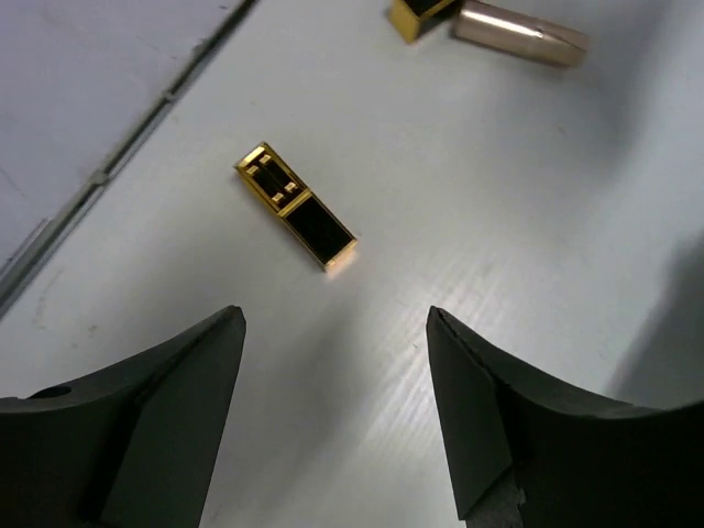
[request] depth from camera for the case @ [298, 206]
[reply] 9.1 inches
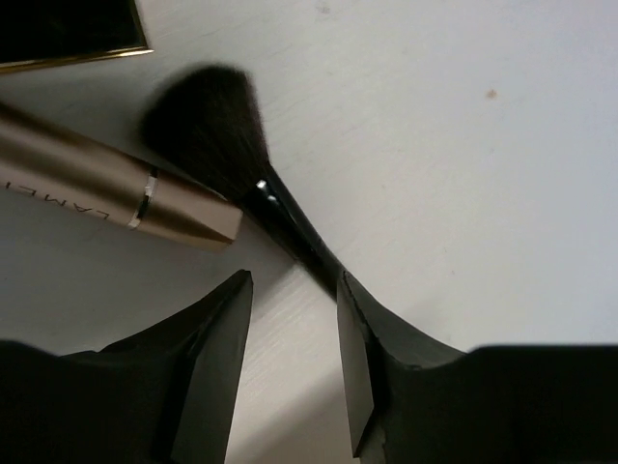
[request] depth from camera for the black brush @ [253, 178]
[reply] 5.1 inches
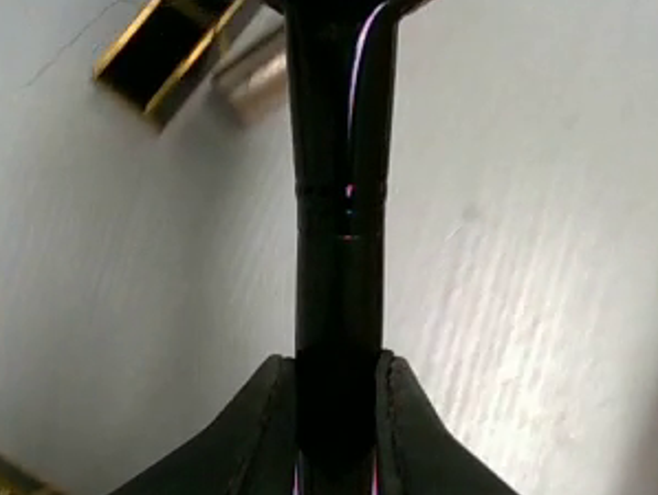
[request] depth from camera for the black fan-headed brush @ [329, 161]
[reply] 5.0 inches
